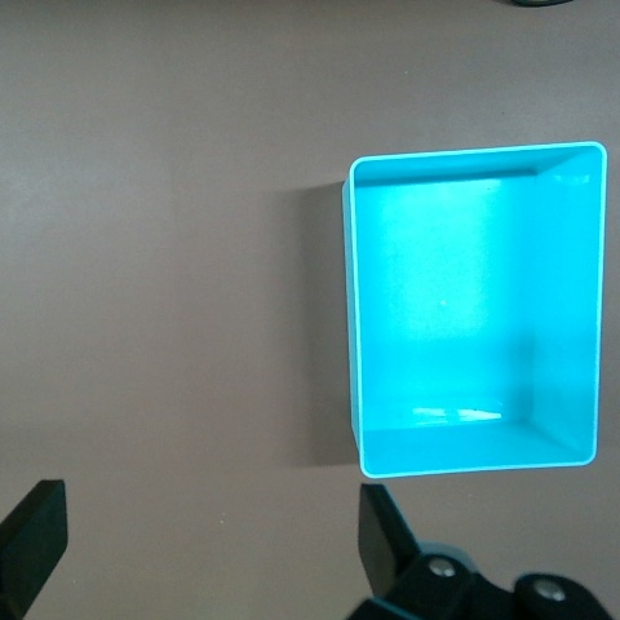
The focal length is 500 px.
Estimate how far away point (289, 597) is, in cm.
64.4
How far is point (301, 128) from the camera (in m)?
0.559
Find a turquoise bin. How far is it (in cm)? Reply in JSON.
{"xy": [475, 246], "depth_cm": 57.6}
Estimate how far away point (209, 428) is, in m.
0.612
